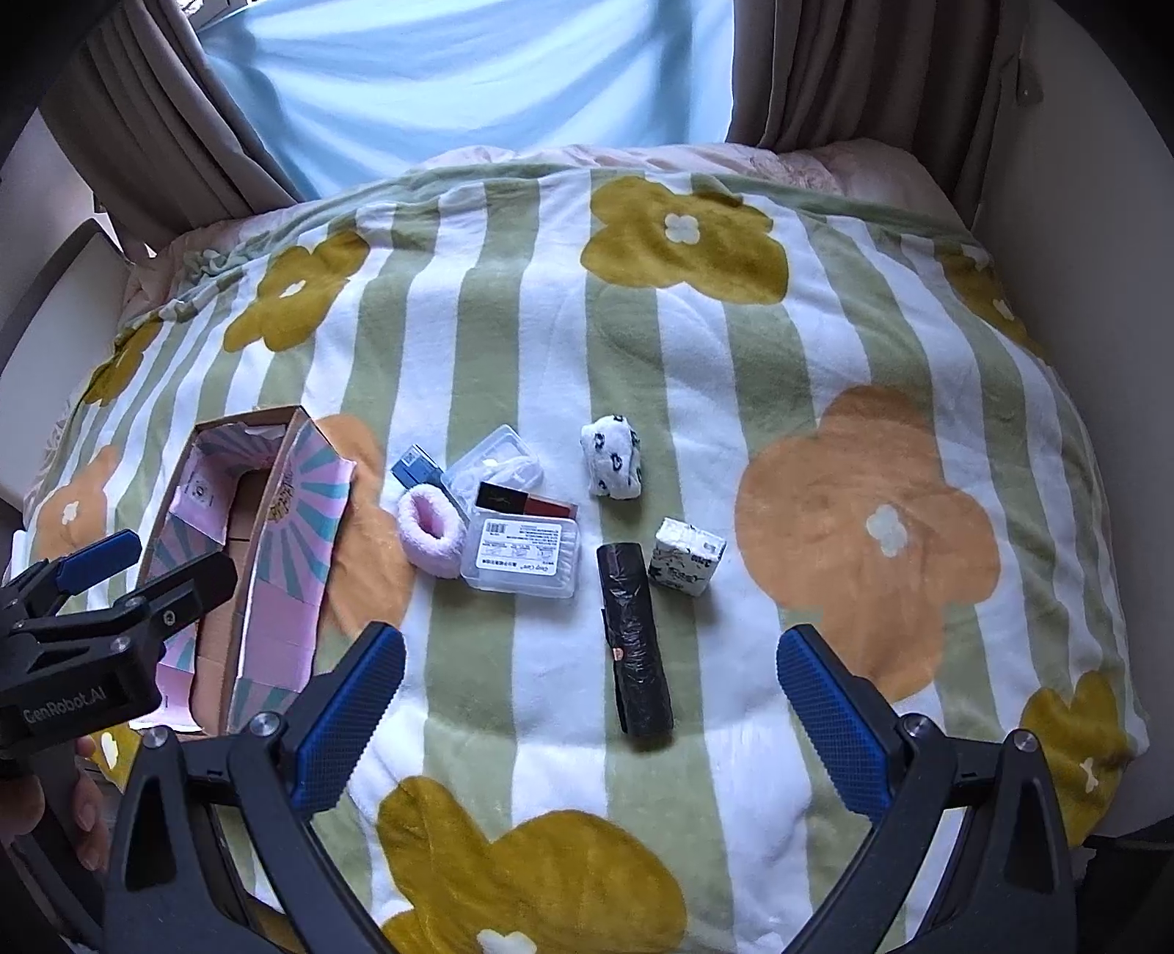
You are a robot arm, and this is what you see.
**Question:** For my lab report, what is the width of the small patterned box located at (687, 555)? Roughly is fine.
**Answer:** 5 centimetres

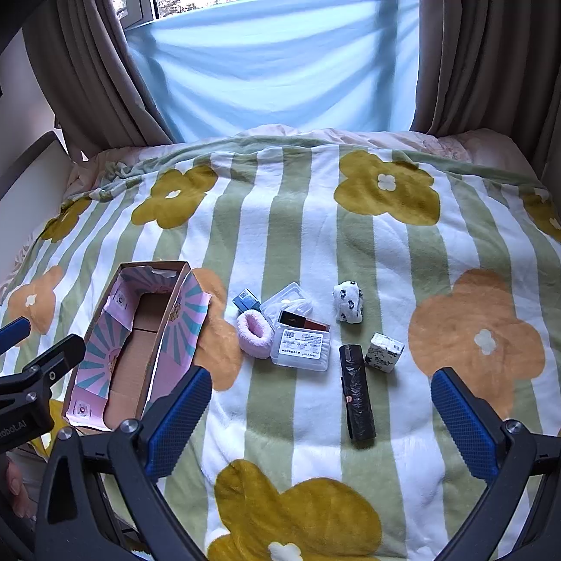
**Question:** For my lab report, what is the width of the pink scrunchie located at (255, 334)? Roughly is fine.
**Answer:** 6 centimetres

